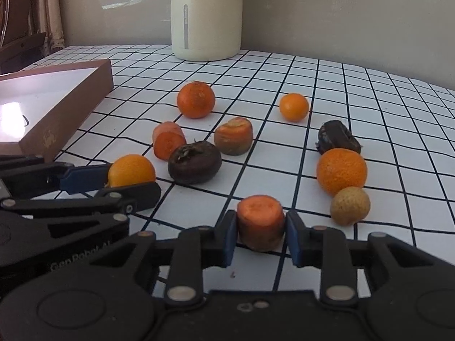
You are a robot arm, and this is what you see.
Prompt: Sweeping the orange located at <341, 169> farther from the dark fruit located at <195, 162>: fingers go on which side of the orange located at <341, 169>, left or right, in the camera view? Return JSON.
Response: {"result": "left"}

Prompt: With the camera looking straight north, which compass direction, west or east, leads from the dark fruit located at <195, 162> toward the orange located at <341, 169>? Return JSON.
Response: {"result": "east"}

